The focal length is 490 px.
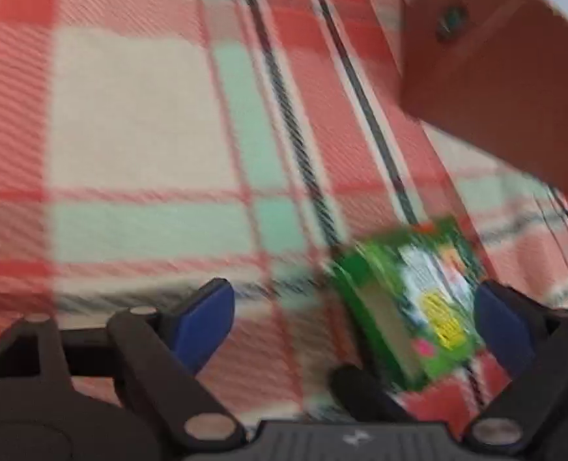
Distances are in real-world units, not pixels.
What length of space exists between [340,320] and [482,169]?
142mm

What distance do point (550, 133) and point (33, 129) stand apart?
260mm

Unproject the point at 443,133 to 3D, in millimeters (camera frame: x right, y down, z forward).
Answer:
(91, -55, 263)

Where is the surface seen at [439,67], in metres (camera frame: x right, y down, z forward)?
(0.078, -0.083, 0.229)

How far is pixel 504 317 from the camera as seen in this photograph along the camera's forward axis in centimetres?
11.3

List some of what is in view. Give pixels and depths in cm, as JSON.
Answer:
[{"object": "plaid-covered counter", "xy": [104, 48], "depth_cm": 19.0}, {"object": "brown box", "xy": [548, 94], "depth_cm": 21.8}, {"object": "green box", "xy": [407, 306], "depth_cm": 17.5}]

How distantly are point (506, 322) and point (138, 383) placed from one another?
0.088 metres

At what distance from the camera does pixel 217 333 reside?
5.15 inches

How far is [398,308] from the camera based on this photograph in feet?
0.570

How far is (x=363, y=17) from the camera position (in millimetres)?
279

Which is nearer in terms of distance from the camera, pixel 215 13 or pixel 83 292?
pixel 83 292

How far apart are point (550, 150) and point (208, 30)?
20.6 cm

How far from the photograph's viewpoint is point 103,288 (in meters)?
0.151

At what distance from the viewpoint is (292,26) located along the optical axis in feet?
0.810

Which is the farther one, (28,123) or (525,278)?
(525,278)

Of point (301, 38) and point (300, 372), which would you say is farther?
point (301, 38)

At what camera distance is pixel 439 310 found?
0.179 meters

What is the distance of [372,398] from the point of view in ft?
0.502
